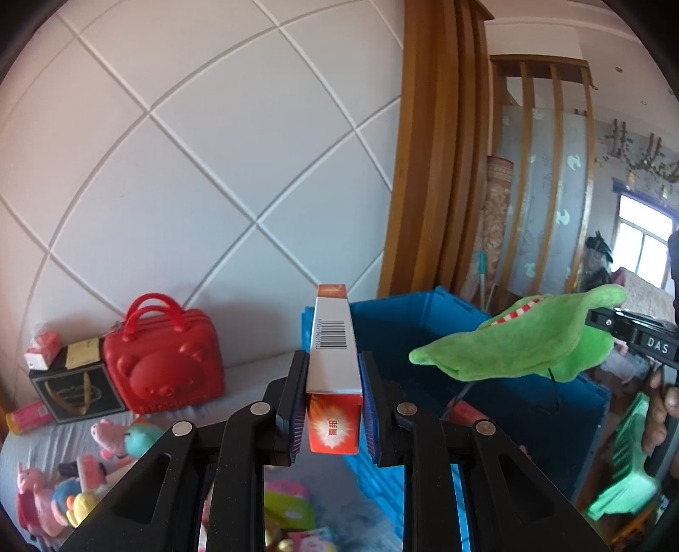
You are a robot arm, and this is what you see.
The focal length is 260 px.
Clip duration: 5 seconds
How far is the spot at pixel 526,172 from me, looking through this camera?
1108 millimeters

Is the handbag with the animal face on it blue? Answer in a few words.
No, it's red.

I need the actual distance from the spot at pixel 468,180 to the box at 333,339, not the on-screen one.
1029 millimeters

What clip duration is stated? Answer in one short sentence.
The stated clip duration is 5 seconds.

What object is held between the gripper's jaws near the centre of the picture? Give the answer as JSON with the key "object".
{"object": "small white and orange-red box"}

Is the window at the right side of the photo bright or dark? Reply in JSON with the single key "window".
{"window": "bright"}

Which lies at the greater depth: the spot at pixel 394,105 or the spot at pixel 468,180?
the spot at pixel 468,180

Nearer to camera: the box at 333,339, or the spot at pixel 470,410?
the box at 333,339

